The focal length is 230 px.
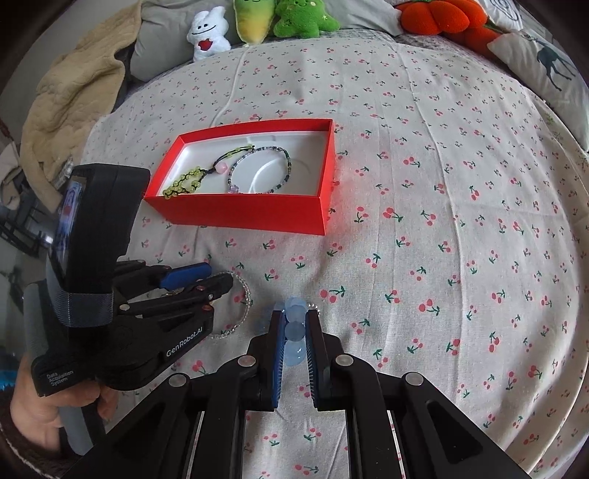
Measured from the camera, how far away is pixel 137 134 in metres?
0.334

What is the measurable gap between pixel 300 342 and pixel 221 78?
17.51 inches

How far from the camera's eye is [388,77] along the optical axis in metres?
0.248

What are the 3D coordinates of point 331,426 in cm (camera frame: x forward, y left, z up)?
(12.9, -2.6, -11.9)

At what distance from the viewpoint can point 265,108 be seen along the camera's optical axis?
0.255 m

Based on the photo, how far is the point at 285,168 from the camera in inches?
7.39

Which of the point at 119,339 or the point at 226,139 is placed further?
the point at 226,139

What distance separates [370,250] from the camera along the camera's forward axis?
7.00 inches

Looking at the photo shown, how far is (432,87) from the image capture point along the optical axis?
231 mm

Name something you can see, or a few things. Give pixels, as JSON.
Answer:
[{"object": "blue bead bracelet", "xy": [295, 332]}]

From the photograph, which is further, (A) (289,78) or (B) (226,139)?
(A) (289,78)

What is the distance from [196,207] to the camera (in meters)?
0.185

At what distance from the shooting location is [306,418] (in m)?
0.135

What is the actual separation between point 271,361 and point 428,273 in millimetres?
147

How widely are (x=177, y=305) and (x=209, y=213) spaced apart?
9.7 cm

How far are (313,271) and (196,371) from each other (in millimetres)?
135

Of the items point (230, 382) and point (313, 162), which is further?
point (313, 162)

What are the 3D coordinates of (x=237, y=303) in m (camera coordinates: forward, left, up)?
(0.186, 0.050, -0.037)
